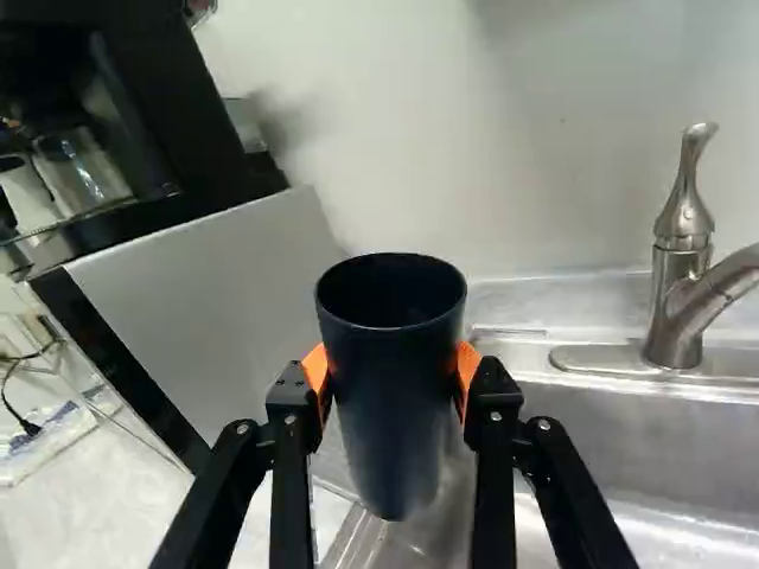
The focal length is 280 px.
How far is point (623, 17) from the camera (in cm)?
28.9
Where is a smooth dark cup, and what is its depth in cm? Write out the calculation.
Pixel: (388, 307)
Opposite edges: (390, 253), (390, 518)
Size in pixels = 518 - 253 = 265 px
True size ~ 15.3 cm
Depth = focal length * true size / size in pixels = 280 * 15.3 / 265 = 16.2 cm
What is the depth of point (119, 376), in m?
0.274
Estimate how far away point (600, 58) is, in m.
0.314
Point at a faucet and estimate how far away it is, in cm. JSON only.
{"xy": [691, 293], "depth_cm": 26.6}
